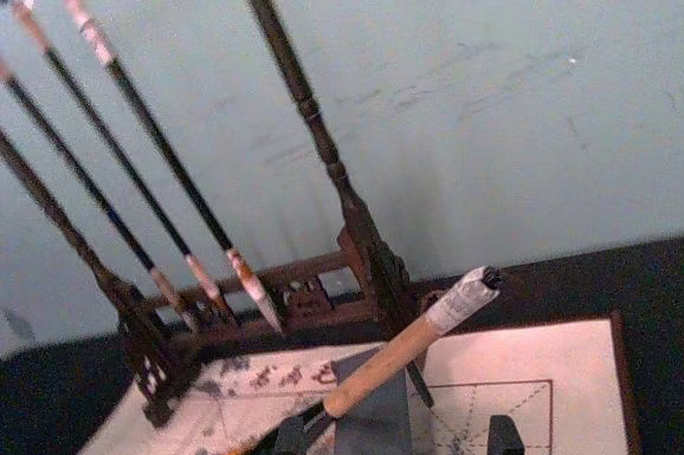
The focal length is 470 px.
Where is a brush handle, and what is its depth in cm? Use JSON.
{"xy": [391, 356], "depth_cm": 21.9}
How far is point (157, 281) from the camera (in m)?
0.375
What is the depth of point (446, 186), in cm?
40.1
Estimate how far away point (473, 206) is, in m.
0.405
